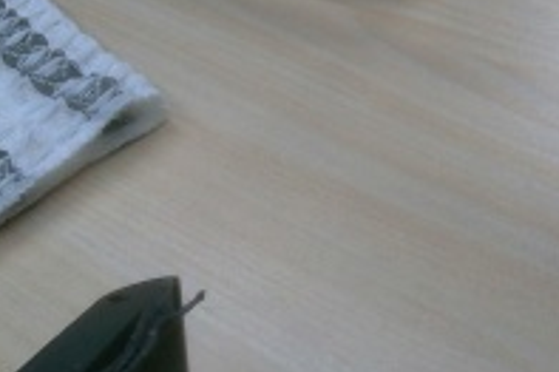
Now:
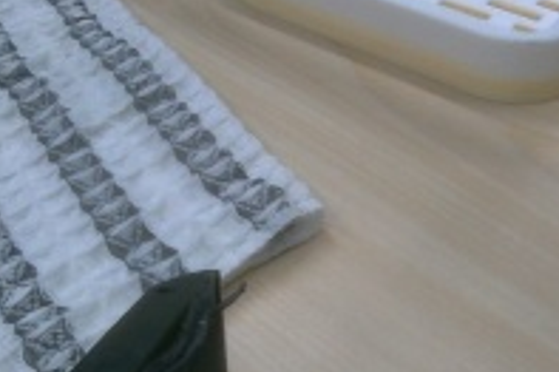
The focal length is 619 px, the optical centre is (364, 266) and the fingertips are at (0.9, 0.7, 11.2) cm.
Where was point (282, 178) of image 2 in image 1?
[119, 71]
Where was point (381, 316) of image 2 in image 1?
[226, 195]
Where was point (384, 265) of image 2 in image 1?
[231, 148]
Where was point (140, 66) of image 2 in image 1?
out of view
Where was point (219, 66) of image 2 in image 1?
out of view
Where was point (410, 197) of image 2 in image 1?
[256, 82]
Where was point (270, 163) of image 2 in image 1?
[108, 60]
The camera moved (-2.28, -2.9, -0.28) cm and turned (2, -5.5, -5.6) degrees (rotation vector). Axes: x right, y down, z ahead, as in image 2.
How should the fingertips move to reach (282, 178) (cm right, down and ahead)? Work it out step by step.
Same point in image 1: (119, 71)
Lens distortion: small
Without the rotation = (119, 71) rotated by (-2, 5.5, 5.6) degrees = (206, 81)
Disparity in y = 81 - 178 = -97 px
Pixels from centre = 81 - 266 = -185 px
Depth = (focal length × move down - pixels from centre × move ahead) / disparity = (619 × (-2.9) - (-185) × (-0.28)) / (-97) = (-1795.1 - 51.8) / (-97) = -1846.9 / (-97) = 19.0 cm
Right of the camera = (x - centre x) × depth / focal length = (282 - 364) × 19.0 / 619 = -2.5 cm
Down from the camera = (y - centre y) × depth / focal length = (178 - 266) × 19.0 / 619 = -2.7 cm
From the fingertips = (right, down, depth) - fingertips = (-2.5, -2.7, 19.0) - (0.9, 0.7, 11.2) = (-3.4, -3.4, 7.8) cm
If I closed now, would that point be between the fingertips? no
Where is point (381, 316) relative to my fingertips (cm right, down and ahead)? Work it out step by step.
Same point in image 1: (226, 195)
Lens distortion: small
Without the rotation = (226, 195) rotated by (-2, 5.5, 5.6) degrees = (294, 208)
Disparity in y = 208 - 316 = -108 px
Pixels from centre = 208 - 266 = -58 px
Depth = (focal length × move down - pixels from centre × move ahead) / disparity = (619 × (-2.9) - (-58) × (-0.28)) / (-108) = (-1795.1 - 16.24) / (-108) = -1811.34 / (-108) = 16.8 cm
Right of the camera = (x - centre x) × depth / focal length = (381 - 364) × 16.8 / 619 = 0.5 cm
Down from the camera = (y - centre y) × depth / focal length = (316 - 266) × 16.8 / 619 = 1.4 cm
From the fingertips = (right, down, depth) - fingertips = (0.5, 1.4, 16.8) - (0.9, 0.7, 11.2) = (-0.4, 0.7, 5.6) cm
If I closed now, would that point be between the fingertips? no
